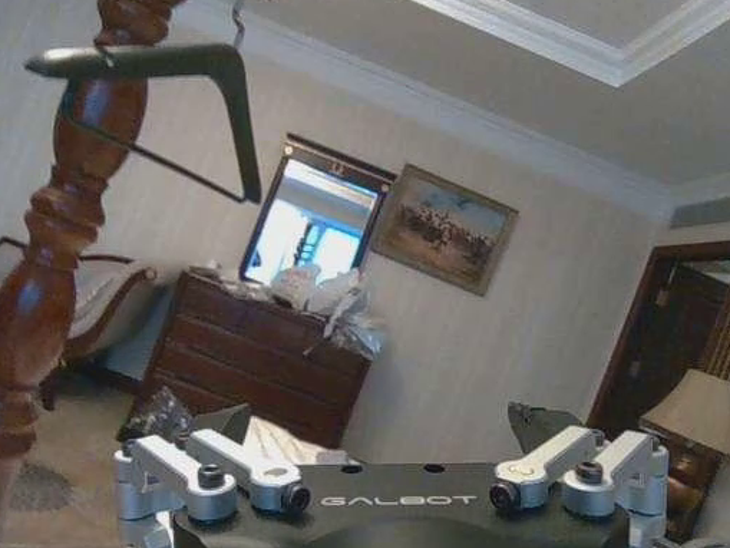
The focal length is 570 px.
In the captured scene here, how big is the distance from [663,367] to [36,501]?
3401 mm

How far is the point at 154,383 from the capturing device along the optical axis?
3.049 meters

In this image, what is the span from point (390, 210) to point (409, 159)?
0.348m

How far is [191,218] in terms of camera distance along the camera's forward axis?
3549mm

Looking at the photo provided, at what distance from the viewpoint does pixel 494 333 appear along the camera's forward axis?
3.744 metres

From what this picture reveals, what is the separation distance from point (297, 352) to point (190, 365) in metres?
0.593

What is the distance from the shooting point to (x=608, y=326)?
3822mm

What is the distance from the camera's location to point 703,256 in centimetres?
330.9

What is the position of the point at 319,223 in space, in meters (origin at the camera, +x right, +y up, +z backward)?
(-0.291, 0.322, -3.588)

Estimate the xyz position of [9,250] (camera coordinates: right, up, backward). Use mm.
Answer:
(-2168, 145, -3373)

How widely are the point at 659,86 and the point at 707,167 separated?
2.995 feet

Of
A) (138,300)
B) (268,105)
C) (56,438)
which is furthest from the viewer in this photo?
(268,105)

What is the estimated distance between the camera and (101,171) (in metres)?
0.586

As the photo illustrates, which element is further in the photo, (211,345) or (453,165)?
(453,165)

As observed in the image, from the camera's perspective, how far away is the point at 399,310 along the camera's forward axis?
3682mm

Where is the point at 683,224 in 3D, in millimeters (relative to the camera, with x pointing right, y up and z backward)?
(2010, 312, -3605)

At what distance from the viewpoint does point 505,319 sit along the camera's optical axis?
375.2cm

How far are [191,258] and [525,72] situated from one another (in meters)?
2.232

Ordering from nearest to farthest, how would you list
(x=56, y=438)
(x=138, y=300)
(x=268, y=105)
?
1. (x=56, y=438)
2. (x=138, y=300)
3. (x=268, y=105)

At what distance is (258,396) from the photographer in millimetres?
3097

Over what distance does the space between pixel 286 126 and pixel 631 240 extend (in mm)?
2417

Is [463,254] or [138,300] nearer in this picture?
[138,300]
